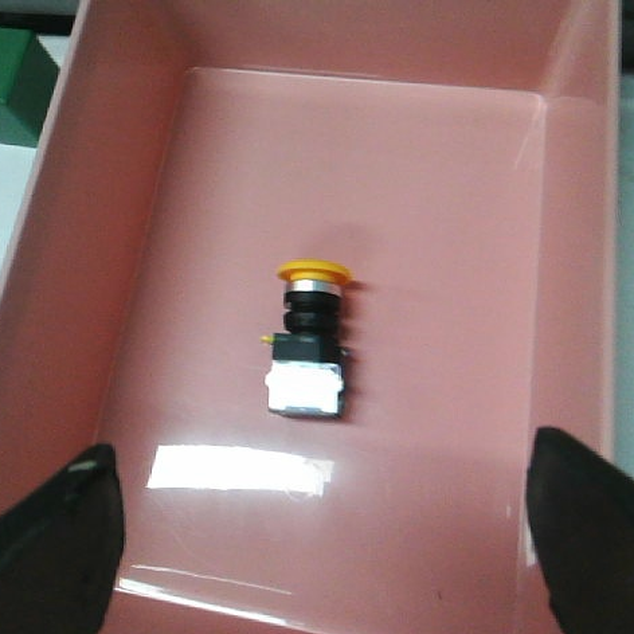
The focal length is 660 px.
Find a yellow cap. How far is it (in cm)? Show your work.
Location: (298, 269)
Edge pixels: (278, 268), (351, 274)
Size in the image = √((351 - 278)² + (274 - 268)²) = 73 px
Real size ≈ 3.7 cm
Depth = focal length · real size / size in the image = 660 · 3.7 / 73 = 33.5 cm
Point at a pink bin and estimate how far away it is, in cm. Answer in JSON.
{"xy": [423, 147], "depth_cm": 38.2}
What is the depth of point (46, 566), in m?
0.084
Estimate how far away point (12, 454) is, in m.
0.282
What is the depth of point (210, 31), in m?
0.376
